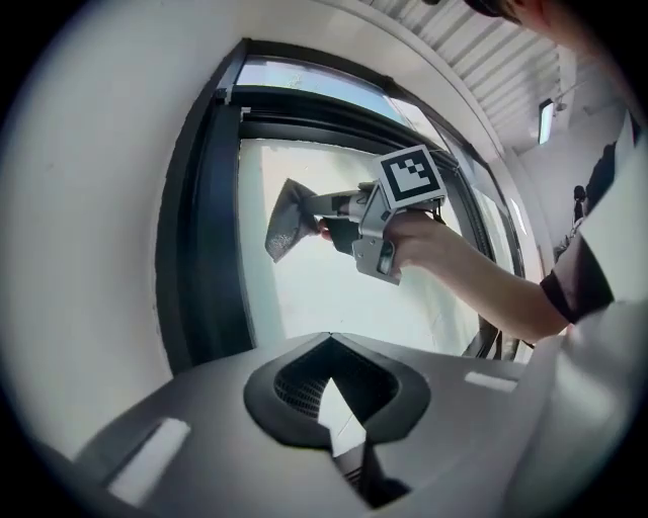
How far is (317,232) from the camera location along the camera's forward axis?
0.786 ft

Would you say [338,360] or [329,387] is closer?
[338,360]

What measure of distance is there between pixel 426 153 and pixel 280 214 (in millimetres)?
200

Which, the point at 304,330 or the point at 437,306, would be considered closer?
the point at 304,330

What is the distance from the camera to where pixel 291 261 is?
0.872 feet

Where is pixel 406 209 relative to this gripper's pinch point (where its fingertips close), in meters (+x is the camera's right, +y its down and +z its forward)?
(0.084, -0.107, 0.046)

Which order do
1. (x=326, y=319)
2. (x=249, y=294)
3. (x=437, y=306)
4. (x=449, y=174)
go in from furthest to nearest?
(x=449, y=174) → (x=437, y=306) → (x=326, y=319) → (x=249, y=294)

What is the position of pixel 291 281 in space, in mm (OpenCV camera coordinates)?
(-57, 41, 258)

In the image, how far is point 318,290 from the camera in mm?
272

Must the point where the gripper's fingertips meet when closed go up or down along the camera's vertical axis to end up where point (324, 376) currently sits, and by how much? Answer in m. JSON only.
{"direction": "down", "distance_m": 0.032}

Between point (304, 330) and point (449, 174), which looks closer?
point (304, 330)

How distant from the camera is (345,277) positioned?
0.30 metres

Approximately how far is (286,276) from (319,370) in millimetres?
186

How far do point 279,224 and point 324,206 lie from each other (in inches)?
2.67

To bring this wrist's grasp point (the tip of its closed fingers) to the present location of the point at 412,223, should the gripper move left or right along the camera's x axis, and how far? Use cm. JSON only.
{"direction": "right", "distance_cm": 9.3}

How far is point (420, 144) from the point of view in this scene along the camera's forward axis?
391mm

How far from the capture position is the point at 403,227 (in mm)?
162

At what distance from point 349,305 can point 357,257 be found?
137mm

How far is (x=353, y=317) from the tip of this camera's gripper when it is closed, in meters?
0.19

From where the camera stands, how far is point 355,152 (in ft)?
1.30

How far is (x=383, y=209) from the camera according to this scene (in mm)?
155

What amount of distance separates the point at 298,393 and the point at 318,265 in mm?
222

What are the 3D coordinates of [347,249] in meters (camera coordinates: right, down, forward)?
(0.036, -0.013, 0.230)

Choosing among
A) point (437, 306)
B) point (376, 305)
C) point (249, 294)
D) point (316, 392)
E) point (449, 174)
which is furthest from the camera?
point (449, 174)

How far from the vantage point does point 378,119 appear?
1.027ft

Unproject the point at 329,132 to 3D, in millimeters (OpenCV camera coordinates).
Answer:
(14, -318, 322)

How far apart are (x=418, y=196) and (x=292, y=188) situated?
0.571ft
